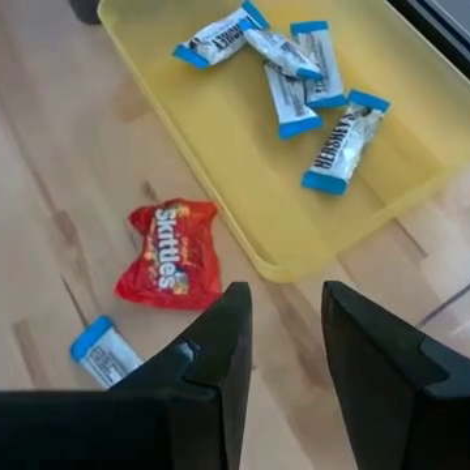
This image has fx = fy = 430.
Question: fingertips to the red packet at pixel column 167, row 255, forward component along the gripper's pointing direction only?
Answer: Roughly 17.0 centimetres.

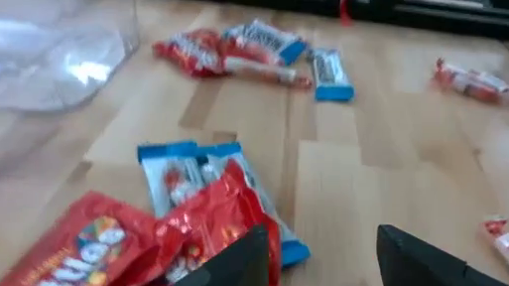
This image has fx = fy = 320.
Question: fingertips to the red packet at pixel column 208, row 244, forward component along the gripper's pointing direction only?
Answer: Roughly 1.7 centimetres.

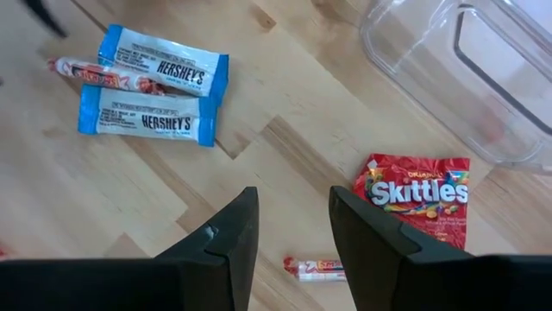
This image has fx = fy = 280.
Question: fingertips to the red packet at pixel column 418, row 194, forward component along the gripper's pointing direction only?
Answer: Roughly 5.7 centimetres.

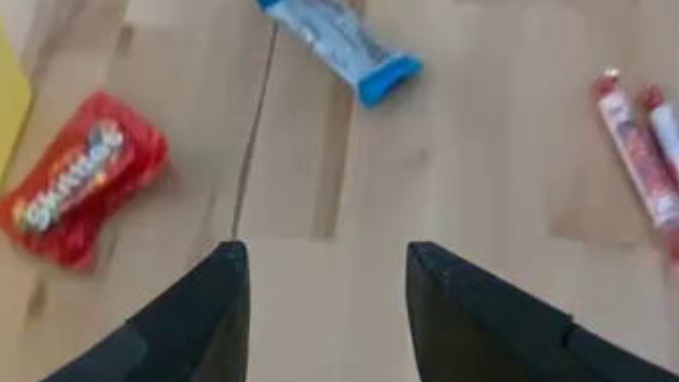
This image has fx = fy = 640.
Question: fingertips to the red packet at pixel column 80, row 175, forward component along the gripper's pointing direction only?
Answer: Roughly 17.5 centimetres.

